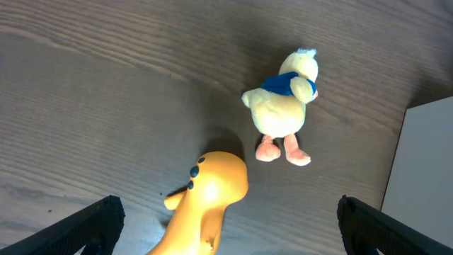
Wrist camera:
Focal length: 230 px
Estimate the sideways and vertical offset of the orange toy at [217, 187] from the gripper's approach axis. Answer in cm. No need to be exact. 1 cm to the left, 9 cm down.
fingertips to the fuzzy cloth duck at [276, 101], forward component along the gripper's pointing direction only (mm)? 176 mm.
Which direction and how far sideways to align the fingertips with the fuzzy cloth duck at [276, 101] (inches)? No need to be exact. 2 in to the right.
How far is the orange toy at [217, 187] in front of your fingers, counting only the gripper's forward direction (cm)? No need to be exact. 12 cm.
